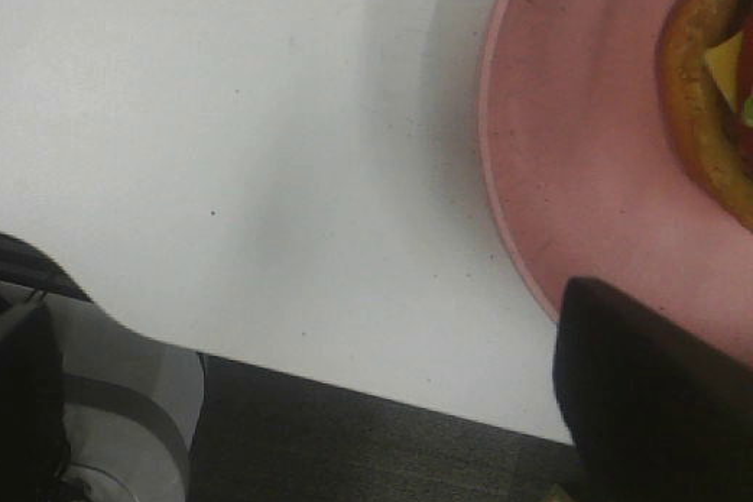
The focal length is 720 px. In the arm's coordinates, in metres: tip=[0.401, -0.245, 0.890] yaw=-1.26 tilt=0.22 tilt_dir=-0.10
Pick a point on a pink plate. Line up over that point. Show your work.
Pink plate: at (594, 197)
Going straight down, the gripper lands at: (248, 181)
Error right in the picture: about 0.123 m
Error up in the picture: about -0.006 m
Picture right, in the arm's axes = (cos(yaw), sin(yaw)) = (cos(-1.26), sin(-1.26)) = (0.306, -0.952)
Picture up, in the arm's axes = (-sin(yaw), cos(yaw)) = (0.952, 0.306)
Move = error right * picture right + error up * picture up = 0.123 * (0.306, -0.952) + (-0.006) * (0.952, 0.306) = (0.032, -0.119) m
Target = tip + move = (0.401, -0.245) + (0.032, -0.119) = (0.433, -0.364) m
Length of the move = sqrt(0.032^2 + (-0.119)^2) = 0.123 m
Lined up to begin with (within 0.02 m)? 0.123 >= 0.02, so no
